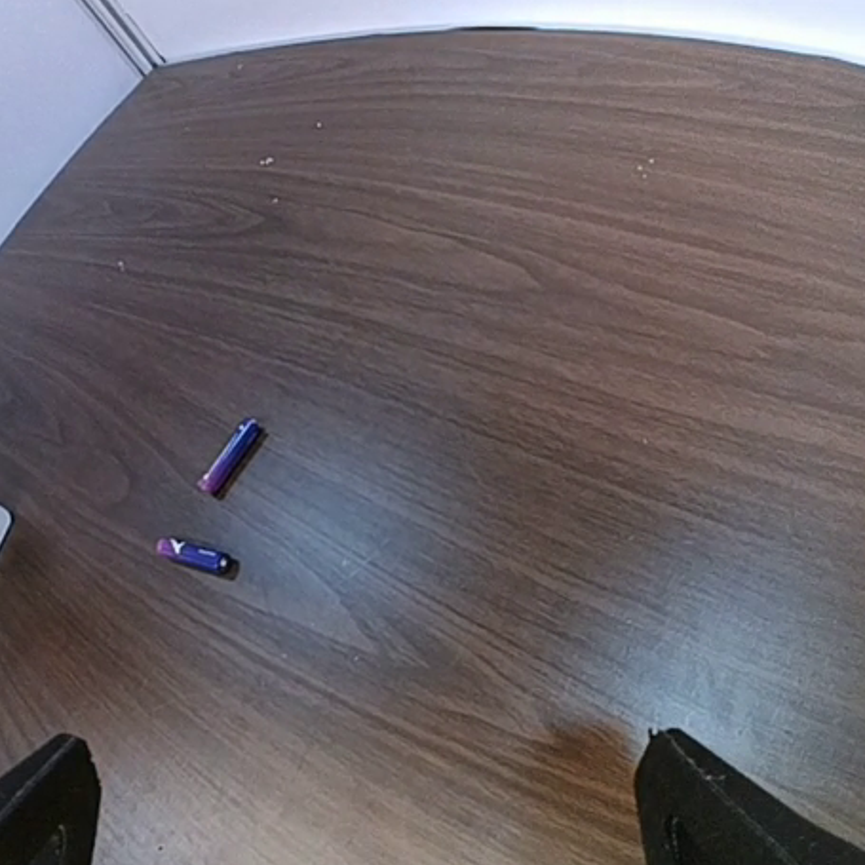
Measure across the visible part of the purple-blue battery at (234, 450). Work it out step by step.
Actual size ≈ 4.4 cm
Endpoints: (206, 491), (256, 421)
Apparent size = sqrt((256 - 206)^2 + (491 - 421)^2) = 86 px
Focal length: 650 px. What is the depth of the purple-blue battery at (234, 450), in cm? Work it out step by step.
Distance from the camera = focal length * actual size / apparent size = 650 * 4.4 / 86 = 33.3 cm
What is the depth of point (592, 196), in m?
0.314
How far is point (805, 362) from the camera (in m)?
0.227
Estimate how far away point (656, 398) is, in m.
0.251
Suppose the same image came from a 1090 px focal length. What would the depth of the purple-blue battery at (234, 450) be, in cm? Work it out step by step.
Distance from the camera = focal length * actual size / apparent size = 1090 * 4.4 / 86 = 55.8 cm
